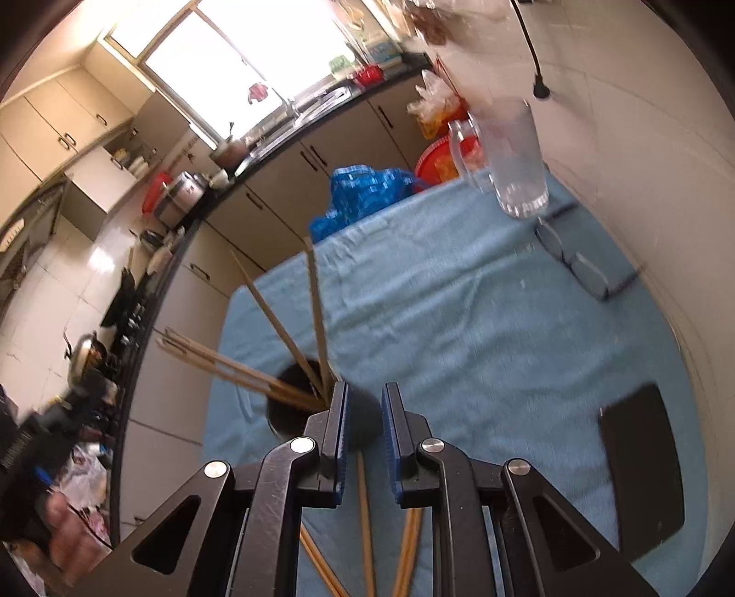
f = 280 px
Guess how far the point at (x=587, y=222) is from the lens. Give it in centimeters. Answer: 26.3
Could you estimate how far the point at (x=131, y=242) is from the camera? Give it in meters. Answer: 1.325
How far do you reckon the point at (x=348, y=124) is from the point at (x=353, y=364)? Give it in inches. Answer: 45.7
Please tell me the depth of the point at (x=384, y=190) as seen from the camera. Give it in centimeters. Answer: 62.3
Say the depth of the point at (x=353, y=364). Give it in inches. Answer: 13.9
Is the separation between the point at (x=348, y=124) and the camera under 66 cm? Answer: Nope.
